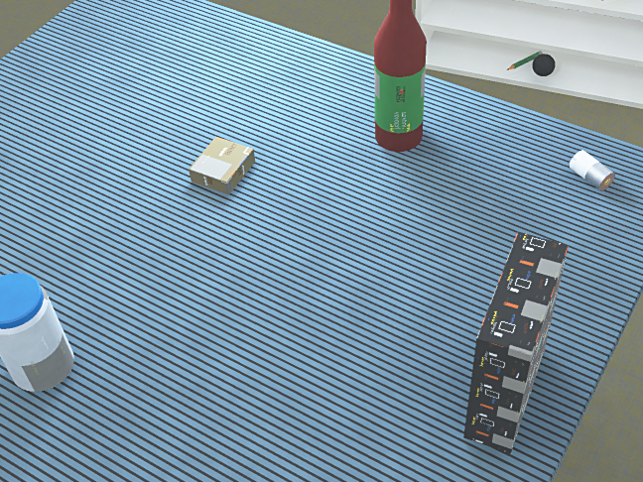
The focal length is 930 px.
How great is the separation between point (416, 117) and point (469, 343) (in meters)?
0.383

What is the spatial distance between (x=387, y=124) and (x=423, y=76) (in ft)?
0.315

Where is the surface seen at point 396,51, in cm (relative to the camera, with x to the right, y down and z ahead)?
(10.6, -27.0, 131.2)

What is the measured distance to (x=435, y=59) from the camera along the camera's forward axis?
2.837 metres

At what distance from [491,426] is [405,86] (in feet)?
1.730

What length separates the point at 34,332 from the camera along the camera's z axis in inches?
43.81

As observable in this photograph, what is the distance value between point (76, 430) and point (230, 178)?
0.441 metres

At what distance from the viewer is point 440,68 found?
9.247ft

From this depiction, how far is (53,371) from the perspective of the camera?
1177 millimetres

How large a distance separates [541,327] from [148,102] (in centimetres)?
85.4

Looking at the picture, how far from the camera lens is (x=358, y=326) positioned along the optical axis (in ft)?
4.071

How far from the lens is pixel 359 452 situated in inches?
44.10

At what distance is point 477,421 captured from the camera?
1085 millimetres

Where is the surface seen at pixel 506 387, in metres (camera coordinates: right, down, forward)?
(0.202, 0.159, 1.009)

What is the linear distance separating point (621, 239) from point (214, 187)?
60.4 cm

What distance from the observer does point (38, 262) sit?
1344 mm

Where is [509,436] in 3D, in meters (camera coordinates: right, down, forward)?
(0.219, 0.228, 1.081)

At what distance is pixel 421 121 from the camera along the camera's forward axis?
1.434 m
